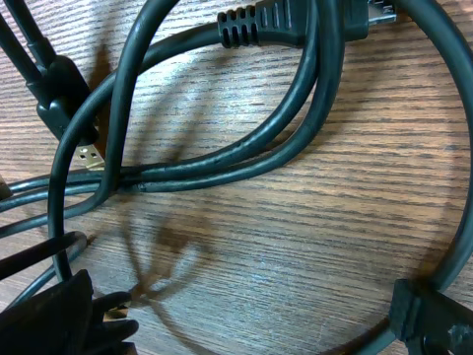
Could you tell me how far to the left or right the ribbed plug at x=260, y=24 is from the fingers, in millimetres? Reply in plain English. For the fingers to line up with the ribbed plug at x=260, y=24, the hand should shift 4 mm to the right.
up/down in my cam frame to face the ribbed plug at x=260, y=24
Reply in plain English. To face the ribbed plug at x=260, y=24 head-on, the arm should shift in its camera frame up.
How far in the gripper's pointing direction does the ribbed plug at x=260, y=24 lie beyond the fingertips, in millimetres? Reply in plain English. The remaining forward travel before the fingers are even with the ribbed plug at x=260, y=24 is 20 mm.
